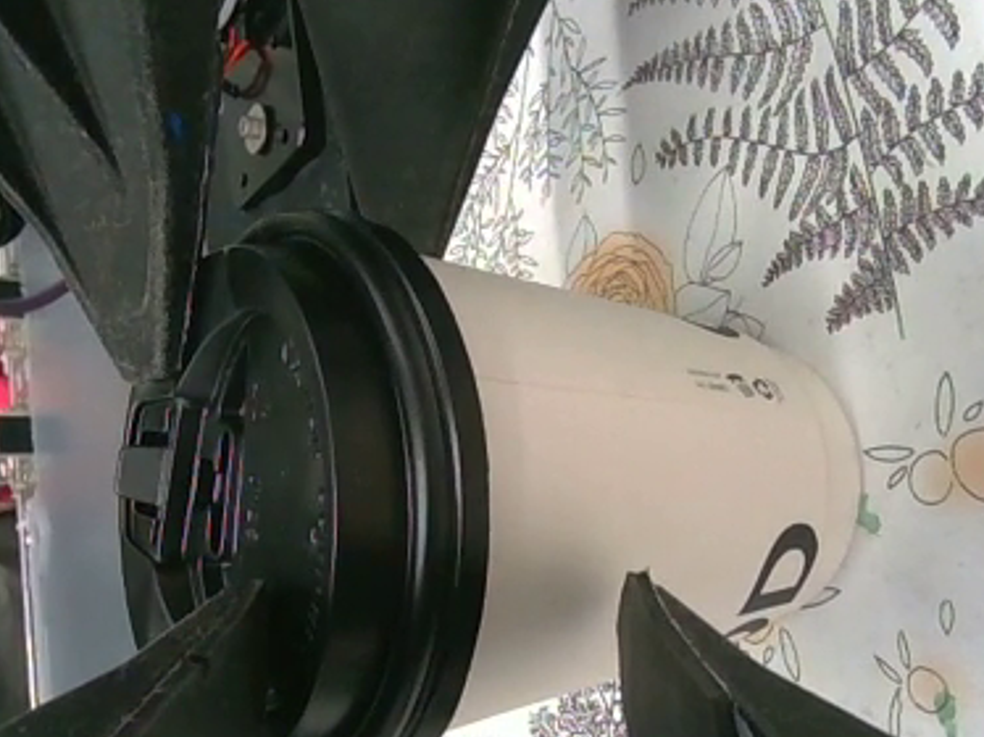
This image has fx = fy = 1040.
How far is the lid at 311,467 from me, looking through this camera in inches?
Answer:
approx. 5.2 in
Would a move to the left bring the gripper in line with the lid at 311,467? (Y/N)
Answer:
Y
